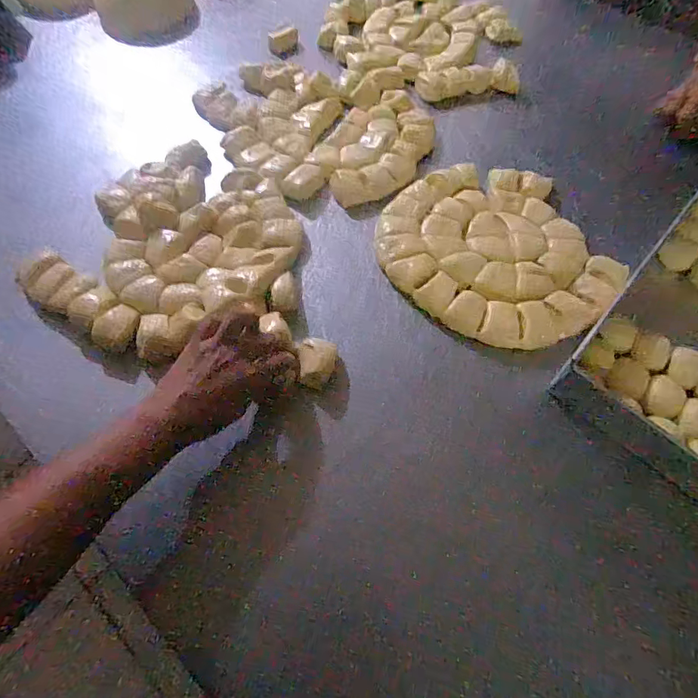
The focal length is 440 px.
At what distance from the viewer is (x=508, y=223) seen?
21.23 inches

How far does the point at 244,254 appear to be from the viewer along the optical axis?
49.6 centimetres

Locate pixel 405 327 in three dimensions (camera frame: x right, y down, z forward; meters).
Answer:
(0.063, -0.024, 0.488)

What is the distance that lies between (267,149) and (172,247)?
200mm

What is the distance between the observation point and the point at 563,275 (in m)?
0.501

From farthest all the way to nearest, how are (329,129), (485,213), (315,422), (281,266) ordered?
(329,129) > (485,213) > (281,266) > (315,422)

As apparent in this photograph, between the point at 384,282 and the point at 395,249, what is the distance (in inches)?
1.64

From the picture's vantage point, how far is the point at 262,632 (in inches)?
13.62

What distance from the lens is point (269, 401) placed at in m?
0.414

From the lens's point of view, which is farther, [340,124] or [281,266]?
[340,124]

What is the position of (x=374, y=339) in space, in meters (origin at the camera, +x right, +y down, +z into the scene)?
(0.029, -0.010, 0.482)

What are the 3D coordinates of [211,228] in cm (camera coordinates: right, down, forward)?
(-16.5, -14.4, 52.5)

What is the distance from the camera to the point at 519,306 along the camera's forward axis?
48.2 centimetres

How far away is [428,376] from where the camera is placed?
46.4 centimetres

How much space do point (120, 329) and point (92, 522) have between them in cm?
22.6

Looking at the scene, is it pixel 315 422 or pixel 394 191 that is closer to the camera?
pixel 315 422

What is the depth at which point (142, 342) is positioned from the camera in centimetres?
45.7

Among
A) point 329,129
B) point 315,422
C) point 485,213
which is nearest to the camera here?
point 315,422

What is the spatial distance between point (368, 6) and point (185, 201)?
53.2 cm

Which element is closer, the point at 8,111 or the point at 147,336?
the point at 147,336

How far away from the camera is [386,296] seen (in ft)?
1.668

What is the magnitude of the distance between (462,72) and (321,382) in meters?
0.575

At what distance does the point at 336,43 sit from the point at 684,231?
1.966 feet
